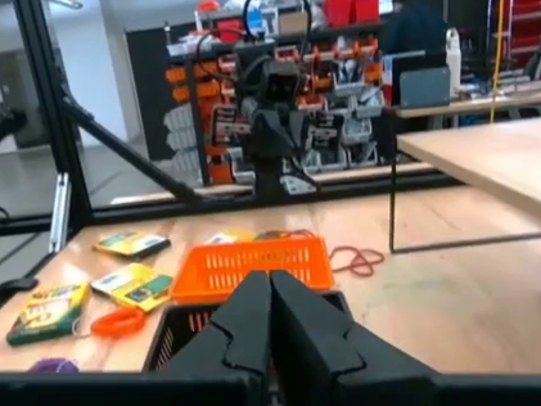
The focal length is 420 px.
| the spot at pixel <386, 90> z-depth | 241.8 cm |
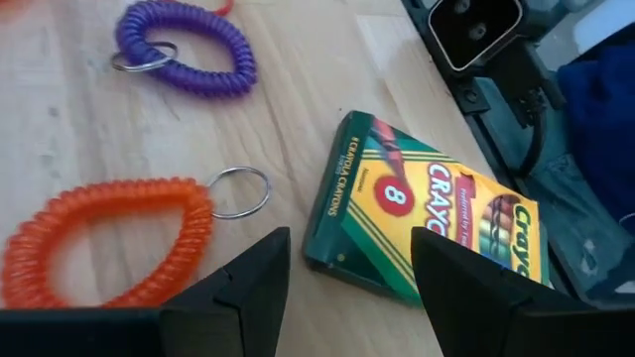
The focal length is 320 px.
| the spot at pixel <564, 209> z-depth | 49.7 cm |
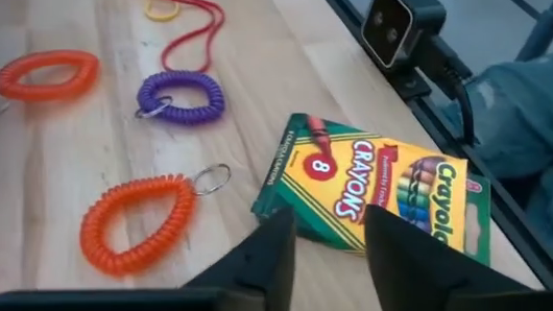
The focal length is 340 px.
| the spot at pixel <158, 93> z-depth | 22.3 cm |
